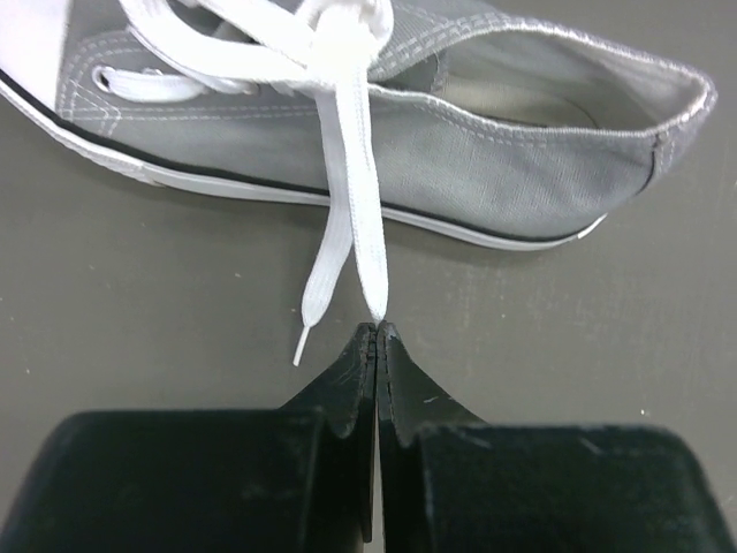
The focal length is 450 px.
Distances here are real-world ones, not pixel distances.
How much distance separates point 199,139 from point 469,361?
13.6 cm

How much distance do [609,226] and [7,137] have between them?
259mm

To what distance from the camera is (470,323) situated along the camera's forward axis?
19.0 centimetres

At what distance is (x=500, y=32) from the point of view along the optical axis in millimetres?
128

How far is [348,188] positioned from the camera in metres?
0.14

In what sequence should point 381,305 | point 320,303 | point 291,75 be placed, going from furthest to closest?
1. point 320,303
2. point 381,305
3. point 291,75

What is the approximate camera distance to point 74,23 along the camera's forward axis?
14.6 centimetres

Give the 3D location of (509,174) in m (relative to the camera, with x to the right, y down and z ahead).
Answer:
(0.045, -0.034, 0.149)

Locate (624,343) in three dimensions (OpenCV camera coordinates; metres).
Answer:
(0.107, 0.028, 0.190)

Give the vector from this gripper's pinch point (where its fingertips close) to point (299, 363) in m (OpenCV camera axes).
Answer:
(-0.032, 0.017, 0.040)

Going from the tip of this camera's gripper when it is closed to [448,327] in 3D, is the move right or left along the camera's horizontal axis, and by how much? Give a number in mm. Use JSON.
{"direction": "right", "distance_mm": 30}

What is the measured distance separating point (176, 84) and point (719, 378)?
0.24m

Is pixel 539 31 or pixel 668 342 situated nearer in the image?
pixel 539 31

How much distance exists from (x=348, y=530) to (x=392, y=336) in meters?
0.07

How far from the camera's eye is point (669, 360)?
190 millimetres

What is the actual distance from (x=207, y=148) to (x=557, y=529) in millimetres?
162

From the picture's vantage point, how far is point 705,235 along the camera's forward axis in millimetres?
190

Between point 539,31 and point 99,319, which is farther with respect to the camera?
point 99,319

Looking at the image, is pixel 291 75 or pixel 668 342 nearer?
pixel 291 75

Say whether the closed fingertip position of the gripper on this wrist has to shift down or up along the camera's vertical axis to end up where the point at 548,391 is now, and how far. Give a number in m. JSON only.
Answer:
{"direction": "down", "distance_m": 0.029}

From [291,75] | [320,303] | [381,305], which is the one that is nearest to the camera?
[291,75]

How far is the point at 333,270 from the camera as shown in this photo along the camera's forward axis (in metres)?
0.17

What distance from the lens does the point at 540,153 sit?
142mm

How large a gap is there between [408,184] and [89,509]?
0.14 m

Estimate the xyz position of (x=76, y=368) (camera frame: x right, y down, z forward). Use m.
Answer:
(-0.127, 0.039, 0.189)

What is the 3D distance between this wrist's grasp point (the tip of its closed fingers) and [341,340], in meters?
0.04

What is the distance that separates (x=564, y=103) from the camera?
167 mm
